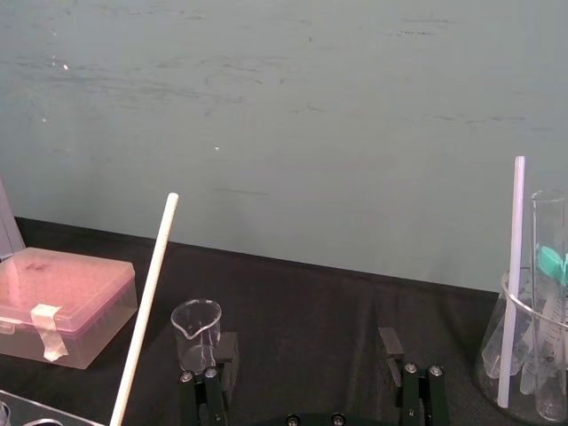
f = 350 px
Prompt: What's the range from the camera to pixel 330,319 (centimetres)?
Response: 35.4 cm

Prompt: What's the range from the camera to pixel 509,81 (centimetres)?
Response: 55.1 cm

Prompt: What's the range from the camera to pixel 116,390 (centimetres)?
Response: 27.0 cm

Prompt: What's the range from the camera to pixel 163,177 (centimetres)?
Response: 75.9 cm

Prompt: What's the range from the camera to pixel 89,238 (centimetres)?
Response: 47.6 cm

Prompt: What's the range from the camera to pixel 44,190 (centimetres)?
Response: 84.2 cm

